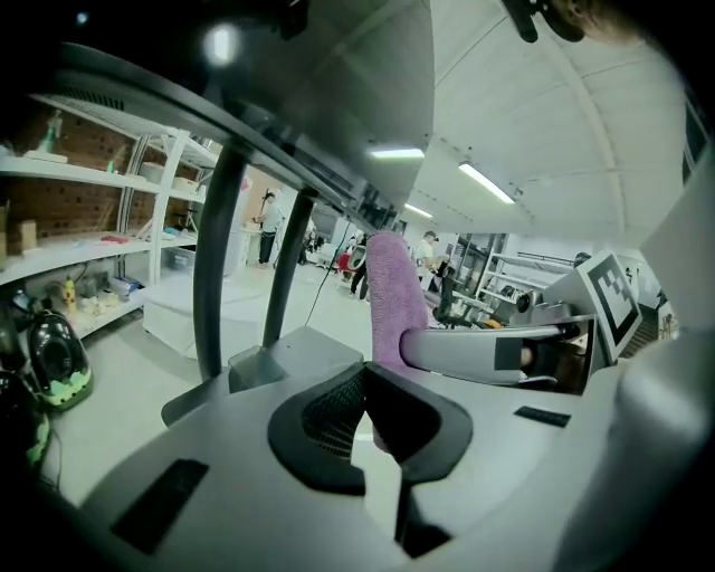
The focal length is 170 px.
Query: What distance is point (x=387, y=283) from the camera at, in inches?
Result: Its depth is about 4.6 in.
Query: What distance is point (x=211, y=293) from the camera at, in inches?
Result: Its depth is about 8.7 in.
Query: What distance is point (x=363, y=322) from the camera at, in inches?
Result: Its depth is about 91.2 in.
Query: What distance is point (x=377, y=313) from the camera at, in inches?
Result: Its depth is about 4.4 in.
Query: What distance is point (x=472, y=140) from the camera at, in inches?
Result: Its depth is about 66.0 in.
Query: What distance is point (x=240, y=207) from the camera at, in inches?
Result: Its depth is about 80.1 in.
